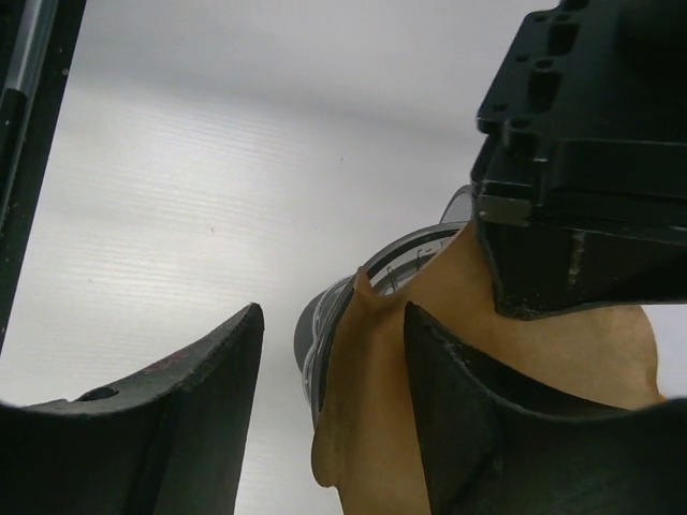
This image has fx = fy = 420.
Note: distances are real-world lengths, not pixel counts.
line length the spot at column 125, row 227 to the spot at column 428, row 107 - 26.9 cm
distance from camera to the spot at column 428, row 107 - 37.0 cm
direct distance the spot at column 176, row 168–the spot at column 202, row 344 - 25.4 cm
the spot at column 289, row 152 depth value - 34.2 cm
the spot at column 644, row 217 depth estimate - 7.4 cm
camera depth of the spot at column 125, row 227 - 31.1 cm
